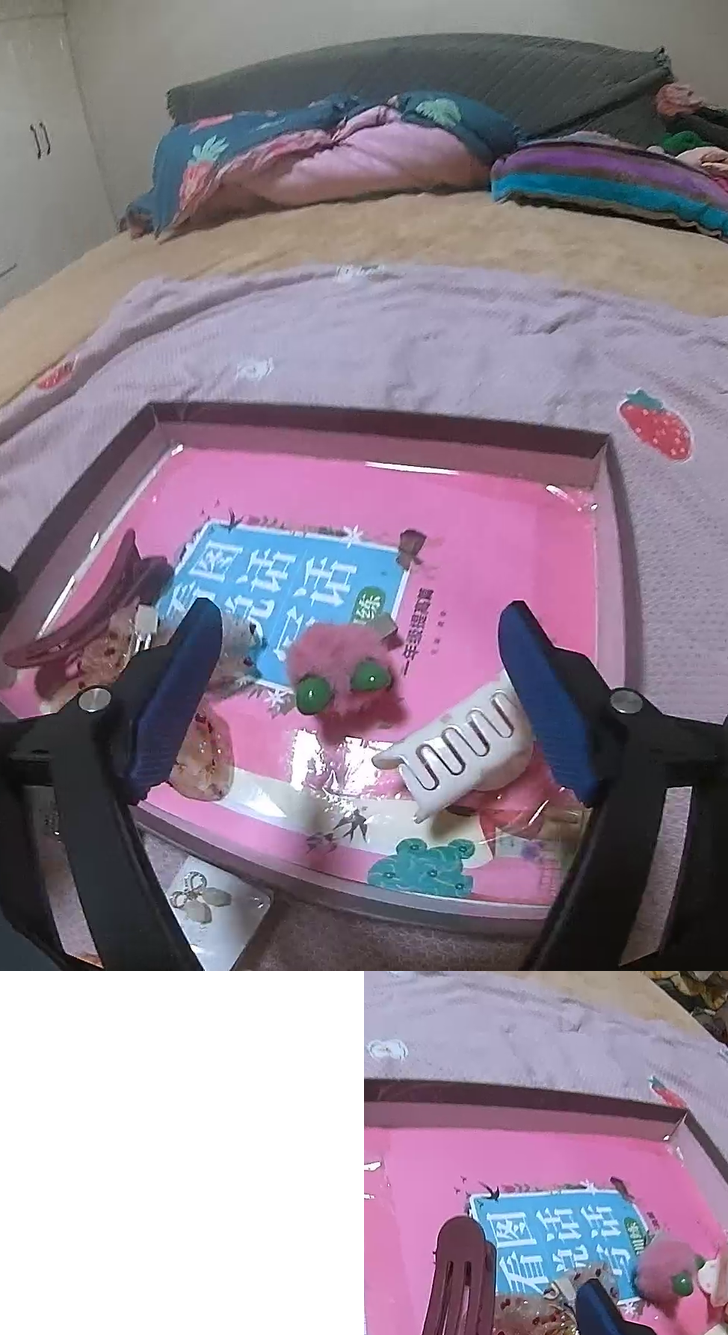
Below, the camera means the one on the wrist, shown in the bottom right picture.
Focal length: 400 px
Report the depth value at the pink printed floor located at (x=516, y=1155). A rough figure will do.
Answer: 11 inches
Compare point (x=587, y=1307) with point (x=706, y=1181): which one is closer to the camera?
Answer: Point (x=587, y=1307)
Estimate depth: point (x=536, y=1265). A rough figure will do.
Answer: 9 inches
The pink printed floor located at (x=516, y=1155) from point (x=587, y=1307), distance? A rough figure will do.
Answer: 7 inches
